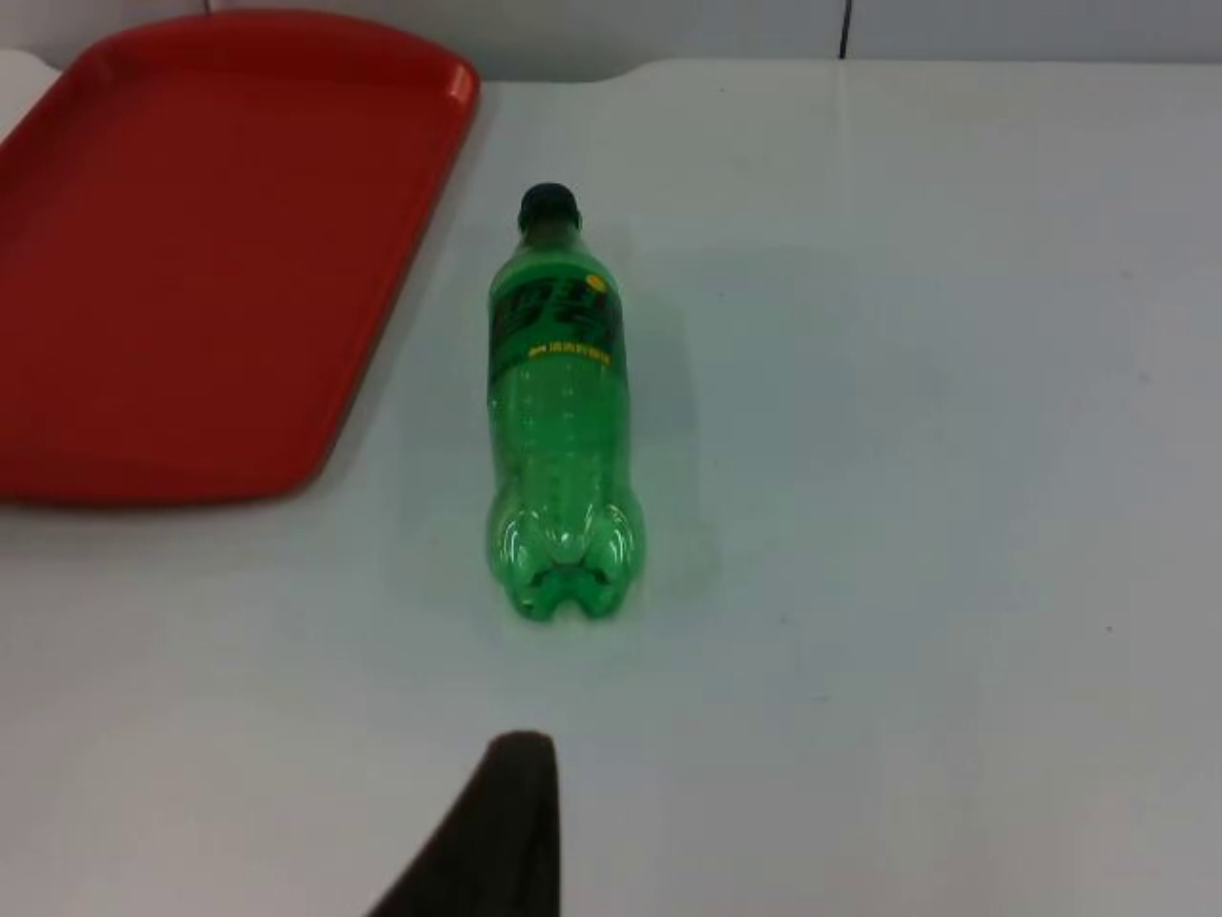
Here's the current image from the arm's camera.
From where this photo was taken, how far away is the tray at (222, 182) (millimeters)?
approx. 656 millimeters
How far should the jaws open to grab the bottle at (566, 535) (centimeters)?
approx. 5.7 centimeters
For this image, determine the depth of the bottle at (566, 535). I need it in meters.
approx. 0.437 meters
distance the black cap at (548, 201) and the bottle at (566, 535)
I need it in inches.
approx. 8.2 inches
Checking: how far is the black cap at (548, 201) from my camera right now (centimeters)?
approx. 57.3 centimeters
